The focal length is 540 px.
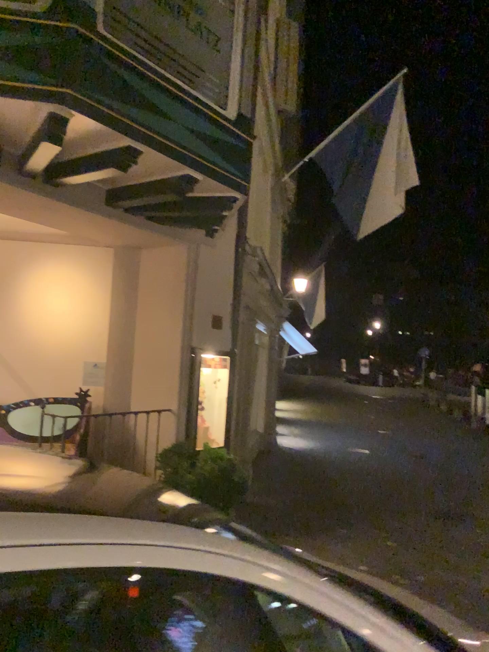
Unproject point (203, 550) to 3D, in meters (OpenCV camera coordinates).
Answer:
(-0.07, 0.43, 1.01)

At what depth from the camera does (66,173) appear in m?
3.69

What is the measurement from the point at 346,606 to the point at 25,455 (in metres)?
0.86

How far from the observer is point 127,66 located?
3.27 meters

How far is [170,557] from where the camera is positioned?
95 centimetres

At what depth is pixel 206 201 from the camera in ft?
14.3

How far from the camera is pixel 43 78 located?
116 inches

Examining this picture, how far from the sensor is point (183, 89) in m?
3.70

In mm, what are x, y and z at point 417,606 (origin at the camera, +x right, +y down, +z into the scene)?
(618, 1019, 1922)

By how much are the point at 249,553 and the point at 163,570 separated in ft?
0.70

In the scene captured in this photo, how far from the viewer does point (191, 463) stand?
4.48 m

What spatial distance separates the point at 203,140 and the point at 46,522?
11.2 feet

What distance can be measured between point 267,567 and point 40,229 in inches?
174

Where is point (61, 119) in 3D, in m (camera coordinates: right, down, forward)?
(-1.03, -1.12, 3.06)

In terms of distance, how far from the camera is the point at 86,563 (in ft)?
2.89

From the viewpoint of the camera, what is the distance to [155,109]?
348 centimetres

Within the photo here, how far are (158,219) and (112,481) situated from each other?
3.70m
